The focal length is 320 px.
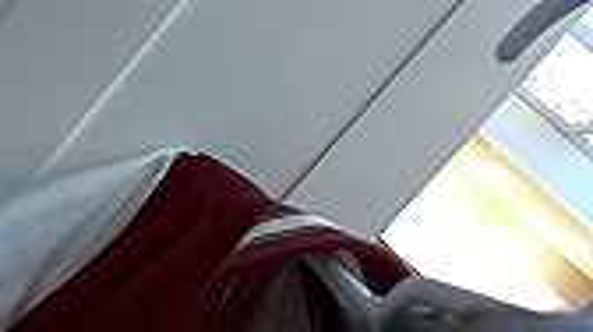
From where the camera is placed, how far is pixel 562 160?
3.276 meters
